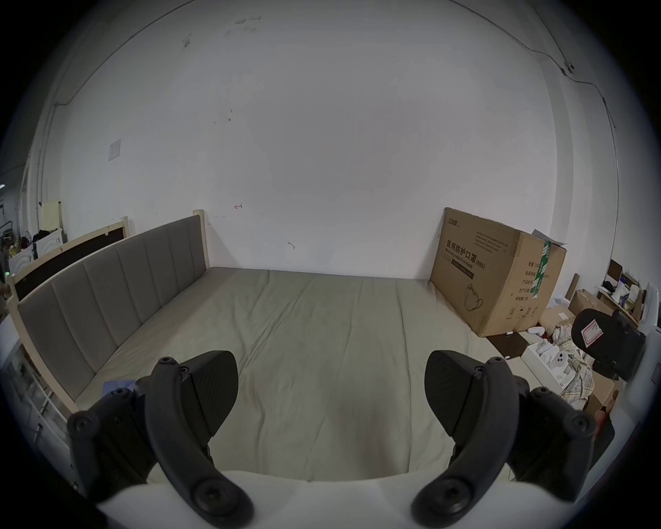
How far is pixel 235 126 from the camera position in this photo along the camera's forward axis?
0.87 meters

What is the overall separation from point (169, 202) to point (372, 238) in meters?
1.40

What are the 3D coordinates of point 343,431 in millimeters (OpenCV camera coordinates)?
(29, 396, 359)

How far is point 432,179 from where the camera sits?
1005mm

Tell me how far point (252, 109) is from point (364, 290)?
1.23 m

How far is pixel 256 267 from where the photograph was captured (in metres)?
1.20

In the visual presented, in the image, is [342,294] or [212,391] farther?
[342,294]

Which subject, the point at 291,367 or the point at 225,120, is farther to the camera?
the point at 225,120

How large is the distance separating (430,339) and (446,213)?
801mm

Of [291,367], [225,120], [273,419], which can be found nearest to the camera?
[273,419]

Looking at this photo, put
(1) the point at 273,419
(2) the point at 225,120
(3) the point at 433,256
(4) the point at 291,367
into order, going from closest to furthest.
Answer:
(1) the point at 273,419 → (4) the point at 291,367 → (2) the point at 225,120 → (3) the point at 433,256

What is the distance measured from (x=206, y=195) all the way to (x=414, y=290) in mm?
1402

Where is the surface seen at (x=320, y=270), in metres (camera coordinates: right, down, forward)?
(-0.062, 0.030, 1.213)

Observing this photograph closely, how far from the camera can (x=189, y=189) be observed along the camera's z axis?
3.263 ft

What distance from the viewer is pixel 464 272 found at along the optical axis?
874 mm

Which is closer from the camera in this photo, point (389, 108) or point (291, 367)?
point (291, 367)

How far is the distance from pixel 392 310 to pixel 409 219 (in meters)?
0.57

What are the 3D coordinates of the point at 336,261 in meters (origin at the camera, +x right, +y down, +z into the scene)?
(0.037, -0.023, 1.194)

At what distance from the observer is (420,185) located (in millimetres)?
1023

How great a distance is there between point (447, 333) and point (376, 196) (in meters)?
0.80

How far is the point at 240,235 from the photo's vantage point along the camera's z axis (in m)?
1.12

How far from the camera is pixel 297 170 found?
0.99 m

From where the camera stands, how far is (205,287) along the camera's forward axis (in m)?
0.92
